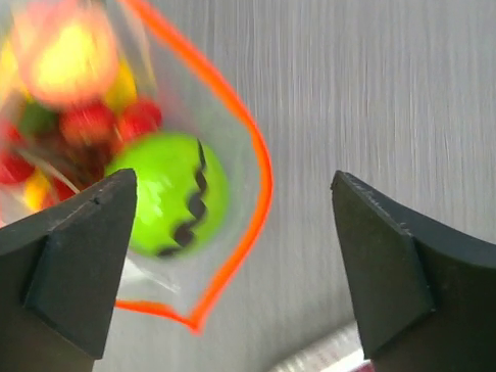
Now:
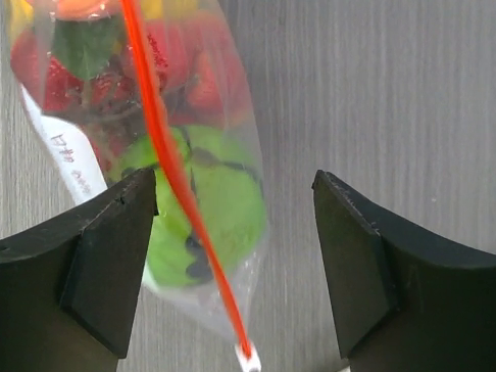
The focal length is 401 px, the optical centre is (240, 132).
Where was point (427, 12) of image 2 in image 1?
[365, 56]
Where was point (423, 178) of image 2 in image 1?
hidden
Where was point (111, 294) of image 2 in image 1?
on the gripper
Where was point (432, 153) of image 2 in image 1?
[371, 169]
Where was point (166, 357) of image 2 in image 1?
[147, 345]
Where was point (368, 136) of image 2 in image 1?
[320, 154]
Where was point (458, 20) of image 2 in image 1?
[390, 63]
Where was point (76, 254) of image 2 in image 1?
on the gripper
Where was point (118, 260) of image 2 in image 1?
on the gripper
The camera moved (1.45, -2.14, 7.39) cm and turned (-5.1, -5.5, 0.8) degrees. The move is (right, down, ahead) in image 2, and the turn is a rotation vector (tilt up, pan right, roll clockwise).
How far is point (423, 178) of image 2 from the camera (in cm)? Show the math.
Same point in image 1: hidden, so can't triangulate
Estimated depth ≈ 39.9 cm
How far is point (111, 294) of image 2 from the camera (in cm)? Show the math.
Same point in image 1: it moves with the camera, so can't triangulate
Estimated depth ≈ 10.2 cm
